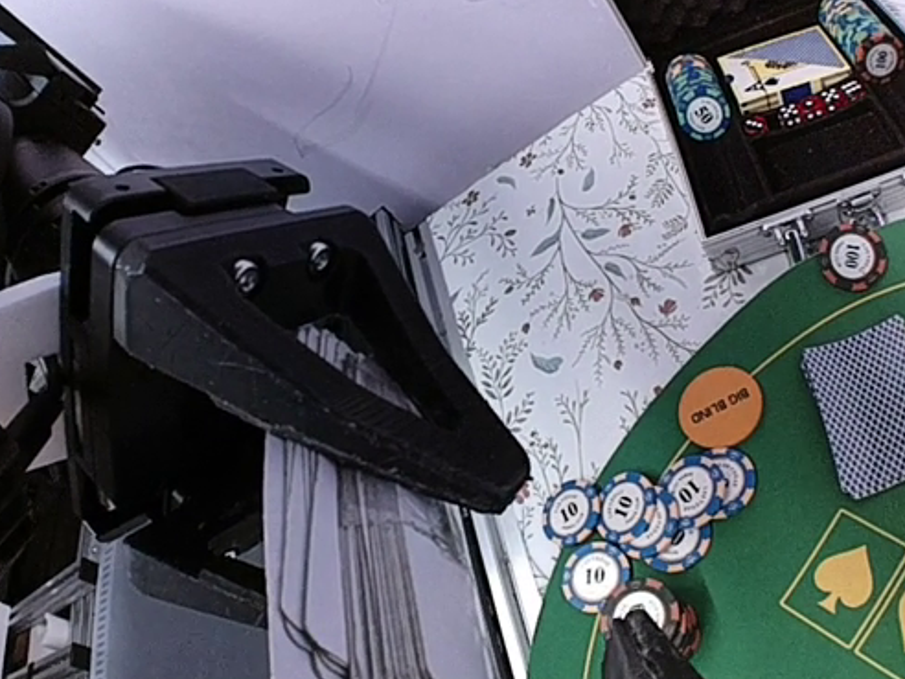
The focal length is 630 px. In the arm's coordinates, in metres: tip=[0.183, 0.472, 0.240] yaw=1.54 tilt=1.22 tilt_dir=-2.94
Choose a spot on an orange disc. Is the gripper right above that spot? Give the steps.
Orange disc: pixel (720, 411)
Going straight down, the gripper lands at: (484, 642)
Gap right in the picture ≈ 0.016 m
Gap up in the picture ≈ 0.151 m
Picture right, in the arm's axes = (cos(yaw), sin(yaw)) = (cos(1.54), sin(1.54)) = (0.031, 1.000)
Picture up, in the arm's axes = (-sin(yaw), cos(yaw)) = (-1.000, 0.031)
Move = gap right × picture right + gap up × picture up = 0.016 × (0.031, 1.000) + 0.151 × (-1.000, 0.031) = (-0.151, 0.021) m
Target = tip + move = (0.183, 0.472) + (-0.151, 0.021) = (0.032, 0.493) m
Distance to move = √((-0.151)² + 0.021²) = 0.152 m
Lined up (within 0.02 m)? 0.152 ≥ 0.02, so no
